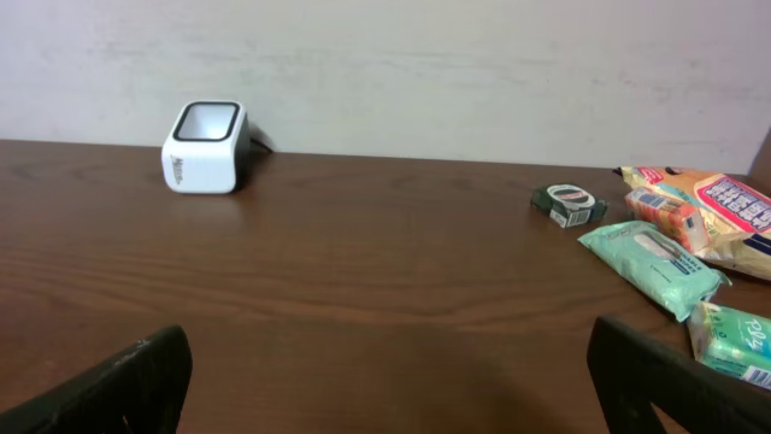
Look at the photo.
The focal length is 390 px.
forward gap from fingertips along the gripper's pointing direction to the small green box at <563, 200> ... 35.9 cm
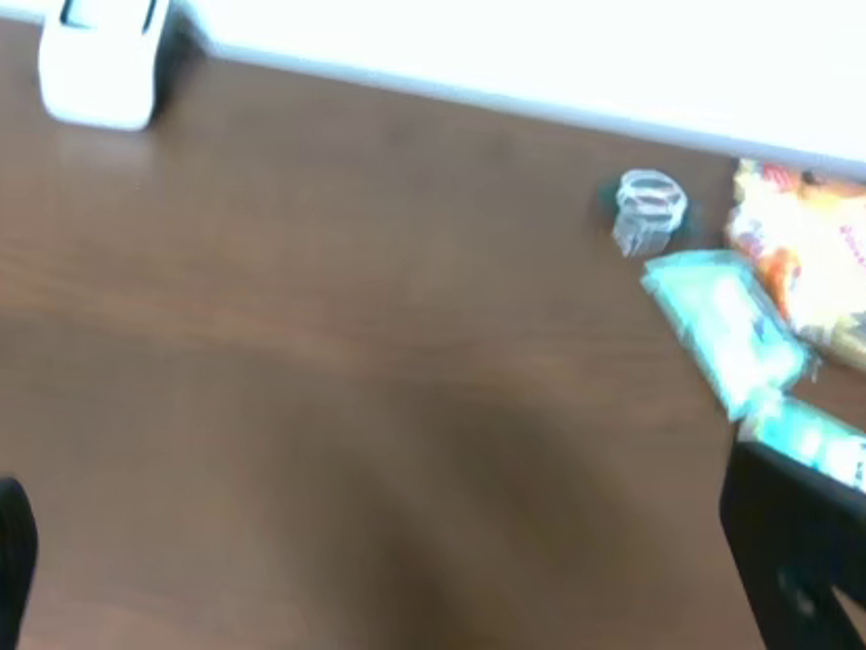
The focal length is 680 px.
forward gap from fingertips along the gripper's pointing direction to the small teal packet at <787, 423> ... 26.7 cm
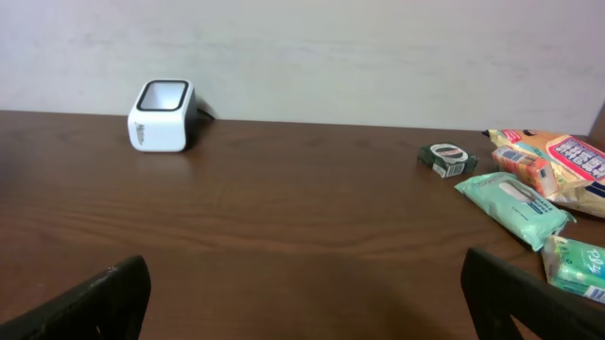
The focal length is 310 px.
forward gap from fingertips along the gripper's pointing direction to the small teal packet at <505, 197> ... 25.5 cm
